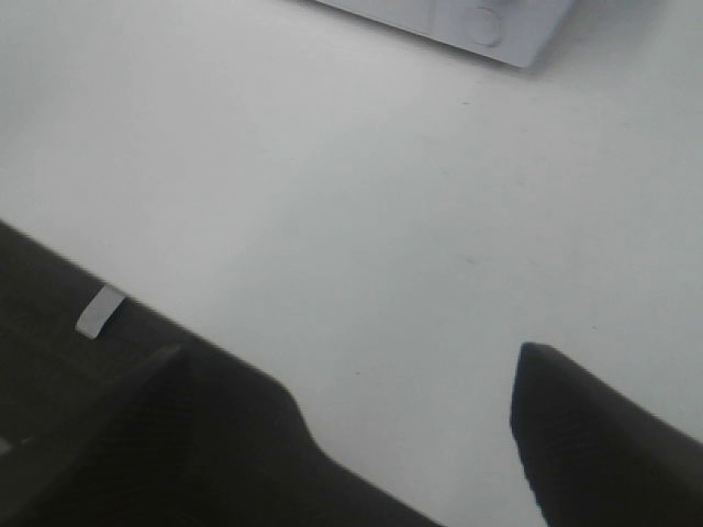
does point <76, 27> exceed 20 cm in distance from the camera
Yes.
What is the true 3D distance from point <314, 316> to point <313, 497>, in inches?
Looks like 5 in.
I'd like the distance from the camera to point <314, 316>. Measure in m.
Point <314, 316> sits about 0.39 m away.
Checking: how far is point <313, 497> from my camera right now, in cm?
Depth: 33 cm.
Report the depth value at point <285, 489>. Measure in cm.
The camera is 34 cm from point <285, 489>.
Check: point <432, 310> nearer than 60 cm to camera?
Yes.
